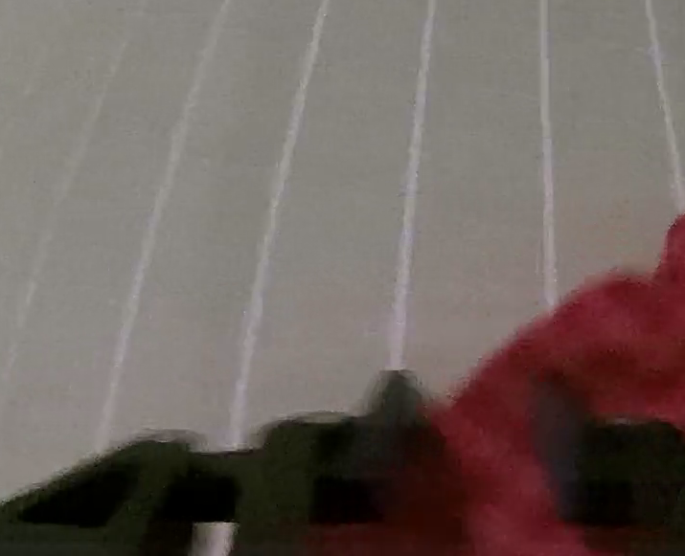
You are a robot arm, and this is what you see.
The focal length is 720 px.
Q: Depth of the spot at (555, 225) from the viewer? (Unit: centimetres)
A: 16.5 centimetres
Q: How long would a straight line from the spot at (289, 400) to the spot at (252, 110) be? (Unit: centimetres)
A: 8.6 centimetres
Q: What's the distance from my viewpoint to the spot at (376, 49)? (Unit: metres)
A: 0.201 metres
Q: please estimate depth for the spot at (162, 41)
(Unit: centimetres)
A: 21.9 centimetres
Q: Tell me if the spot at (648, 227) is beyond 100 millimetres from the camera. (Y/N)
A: Y
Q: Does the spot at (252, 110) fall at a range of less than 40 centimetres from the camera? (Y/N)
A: Y
